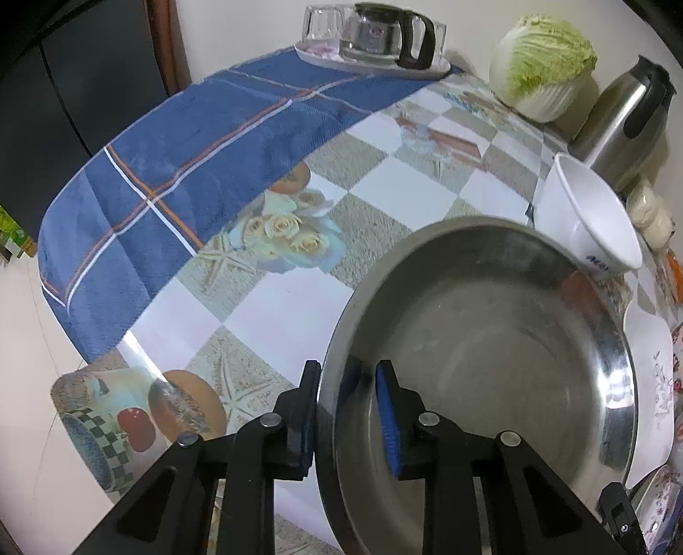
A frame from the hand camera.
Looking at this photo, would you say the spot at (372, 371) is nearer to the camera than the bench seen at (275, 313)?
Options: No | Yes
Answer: Yes
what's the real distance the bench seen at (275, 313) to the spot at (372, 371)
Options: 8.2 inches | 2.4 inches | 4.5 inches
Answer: 2.4 inches
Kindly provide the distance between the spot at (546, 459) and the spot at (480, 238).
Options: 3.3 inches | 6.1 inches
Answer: 6.1 inches
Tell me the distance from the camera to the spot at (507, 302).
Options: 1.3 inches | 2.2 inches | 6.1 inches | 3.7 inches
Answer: 6.1 inches
